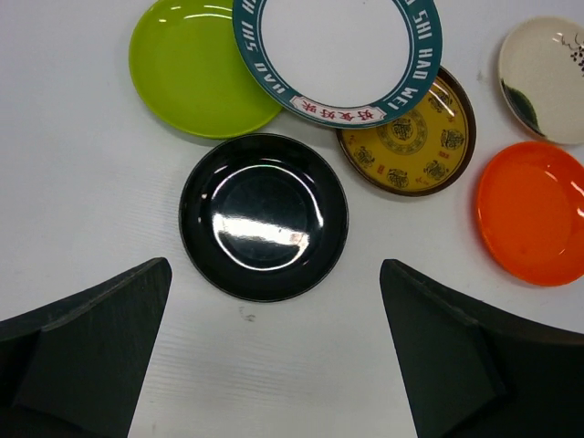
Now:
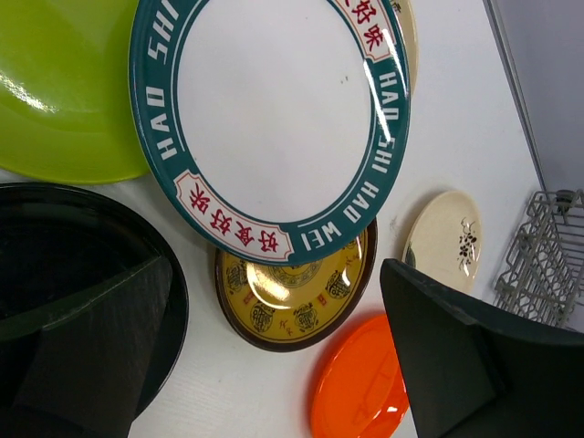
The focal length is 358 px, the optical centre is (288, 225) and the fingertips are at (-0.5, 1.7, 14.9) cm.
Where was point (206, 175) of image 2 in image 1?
[307, 96]
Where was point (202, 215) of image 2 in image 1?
[314, 113]
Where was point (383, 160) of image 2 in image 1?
[425, 29]
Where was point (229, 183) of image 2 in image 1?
[323, 95]
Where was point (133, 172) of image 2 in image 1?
[271, 114]
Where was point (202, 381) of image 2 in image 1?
[378, 239]
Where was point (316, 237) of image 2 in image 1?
[399, 100]
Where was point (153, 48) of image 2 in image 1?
[249, 46]
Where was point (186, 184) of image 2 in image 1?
[297, 102]
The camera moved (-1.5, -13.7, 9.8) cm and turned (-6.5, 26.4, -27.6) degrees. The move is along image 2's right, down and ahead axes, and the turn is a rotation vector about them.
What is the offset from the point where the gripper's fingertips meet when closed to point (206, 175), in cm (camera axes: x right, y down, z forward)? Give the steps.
Match in image 1: (307, 96)
Lens distortion: small
With the camera's turn undone = (307, 96) rotated by (6.5, -26.4, 27.6) degrees = (214, 27)
Shift in y = 27 - 175 = -148 px
Pixels from centre = 27 - 225 = -198 px
Depth = (focal length * move down - pixels from centre * move ahead) / shift = (358 * (-13.7) - (-198) * 9.8) / (-148) = (-4904.6 - (-1940.4)) / (-148) = -2964.2 / (-148) = 20.0 cm
Right of the camera = (x - centre x) * depth / focal length = (206 - 288) * 20.0 / 358 = -4.6 cm
Down from the camera = (y - centre y) * depth / focal length = (175 - 225) * 20.0 / 358 = -2.8 cm
From the fingertips = (right, down, depth) - fingertips = (-4.6, -2.8, 20.0) - (-0.5, 1.7, 14.9) = (-4.1, -4.5, 5.1) cm
Between the fingers? no
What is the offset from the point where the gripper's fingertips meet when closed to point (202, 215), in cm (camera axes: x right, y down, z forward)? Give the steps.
Match in image 1: (314, 113)
Lens distortion: small
With the camera's turn undone = (314, 113) rotated by (6.5, -26.4, 27.6) degrees = (212, 48)
Shift in y = 48 - 215 = -167 px
Pixels from centre = 48 - 225 = -177 px
Depth = (focal length * move down - pixels from centre * move ahead) / shift = (358 * (-13.7) - (-177) * 9.8) / (-167) = (-4904.6 - (-1734.6)) / (-167) = -3170 / (-167) = 19.0 cm
Right of the camera = (x - centre x) * depth / focal length = (202 - 288) * 19.0 / 358 = -4.6 cm
Down from the camera = (y - centre y) * depth / focal length = (215 - 225) * 19.0 / 358 = -0.5 cm
From the fingertips = (right, down, depth) - fingertips = (-4.6, -0.5, 19.0) - (-0.5, 1.7, 14.9) = (-4.1, -2.2, 4.1) cm
Between the fingers? no
